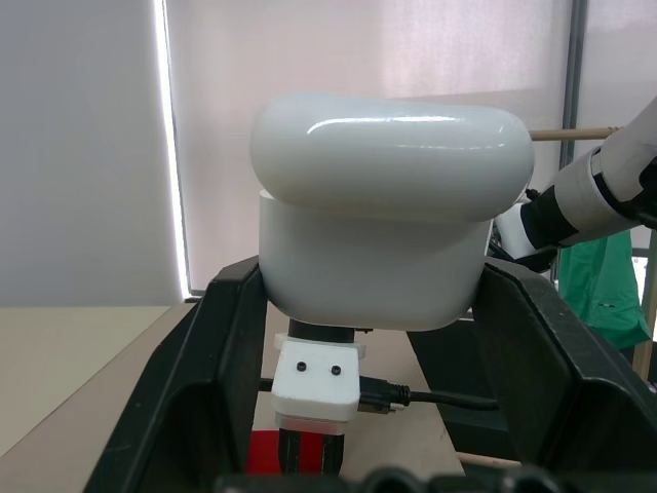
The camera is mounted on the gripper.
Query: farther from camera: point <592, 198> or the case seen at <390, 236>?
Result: Comparing point <592, 198> with the case seen at <390, 236>, the object at greater depth is point <592, 198>.
